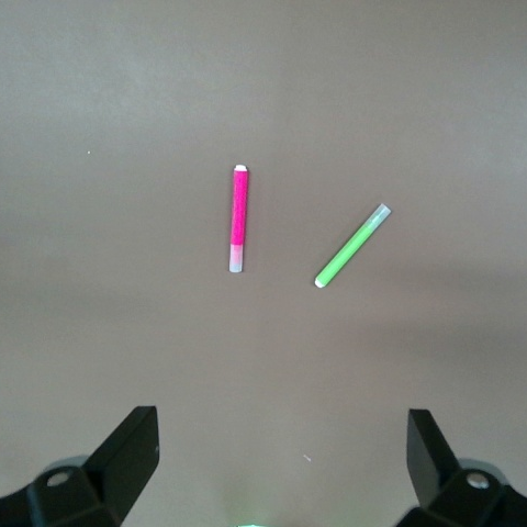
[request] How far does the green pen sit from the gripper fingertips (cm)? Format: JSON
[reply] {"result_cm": 38}
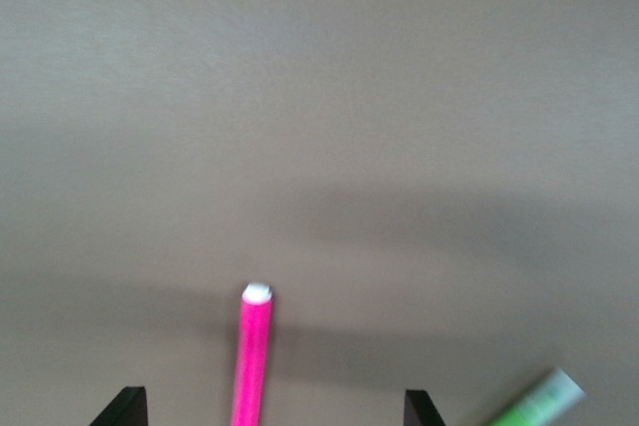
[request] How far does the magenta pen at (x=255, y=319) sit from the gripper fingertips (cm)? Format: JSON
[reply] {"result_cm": 8}
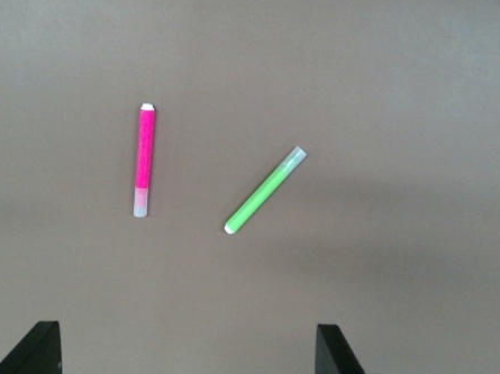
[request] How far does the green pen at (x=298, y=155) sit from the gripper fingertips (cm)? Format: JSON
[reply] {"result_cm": 37}
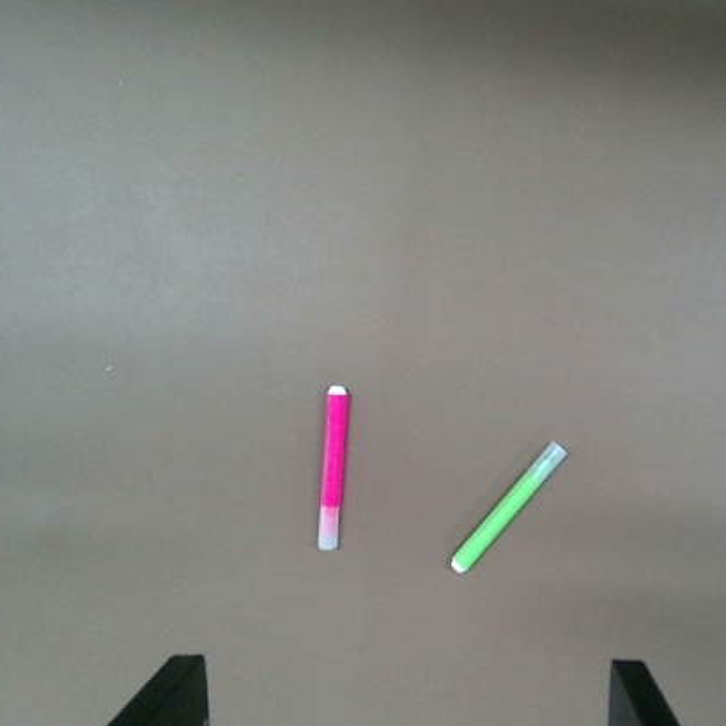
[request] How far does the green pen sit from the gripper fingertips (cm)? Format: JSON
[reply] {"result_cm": 40}
